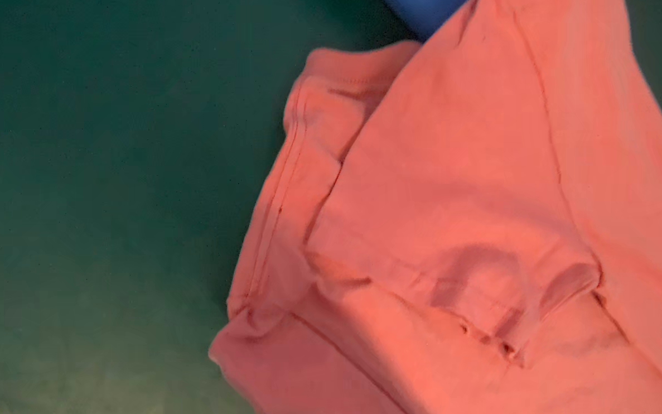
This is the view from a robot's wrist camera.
How far from the camera would you say the spot at (462,364) is? I need it in inches. No need to be exact. Format: JSON
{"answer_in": 10}
Distance of the spot at (180,206) from the lens? I need it in inches. No need to be exact. Format: JSON
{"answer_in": 8}
the spot at (200,241) further than 10 inches from cam
Format: JSON
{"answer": false}
From this vantage point, how far off is the spot at (103,324)? I need it in inches. No need to be exact. Format: JSON
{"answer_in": 8}
